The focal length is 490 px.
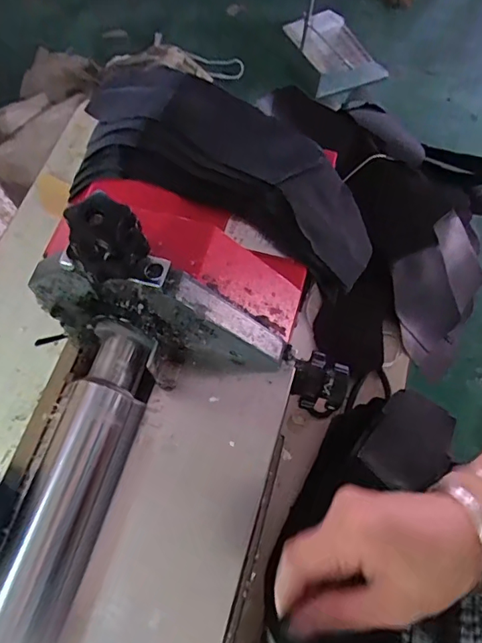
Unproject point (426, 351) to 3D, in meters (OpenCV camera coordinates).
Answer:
(0.230, 0.037, 0.613)

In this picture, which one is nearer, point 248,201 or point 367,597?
point 367,597

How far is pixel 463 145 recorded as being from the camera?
6.730ft

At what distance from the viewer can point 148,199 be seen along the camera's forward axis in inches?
17.26

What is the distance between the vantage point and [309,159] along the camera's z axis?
0.43 meters

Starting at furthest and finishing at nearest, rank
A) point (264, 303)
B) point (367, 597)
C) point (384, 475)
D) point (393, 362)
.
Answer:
point (393, 362) → point (384, 475) → point (264, 303) → point (367, 597)

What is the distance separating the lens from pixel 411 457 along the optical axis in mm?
513

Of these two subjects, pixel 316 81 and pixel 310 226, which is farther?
pixel 316 81

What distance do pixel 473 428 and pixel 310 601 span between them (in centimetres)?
128.8

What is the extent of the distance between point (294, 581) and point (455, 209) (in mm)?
502

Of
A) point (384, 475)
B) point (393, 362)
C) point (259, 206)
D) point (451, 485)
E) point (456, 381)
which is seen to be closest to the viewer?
point (451, 485)

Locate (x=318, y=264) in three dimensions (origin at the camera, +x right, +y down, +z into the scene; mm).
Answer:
(66, -48, 416)

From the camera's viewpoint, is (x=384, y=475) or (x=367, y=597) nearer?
(x=367, y=597)

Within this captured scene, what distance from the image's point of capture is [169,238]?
348 mm

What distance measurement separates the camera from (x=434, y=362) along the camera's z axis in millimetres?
619

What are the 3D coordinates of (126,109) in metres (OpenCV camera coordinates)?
(-0.105, -0.193, 0.452)

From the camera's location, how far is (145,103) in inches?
17.70

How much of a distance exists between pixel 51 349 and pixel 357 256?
1.217 feet

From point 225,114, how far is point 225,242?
0.16 m

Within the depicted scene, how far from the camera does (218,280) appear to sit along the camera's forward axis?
1.144 feet

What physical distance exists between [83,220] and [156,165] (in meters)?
0.18

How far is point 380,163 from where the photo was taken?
1.936 ft

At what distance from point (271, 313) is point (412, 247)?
0.31 m
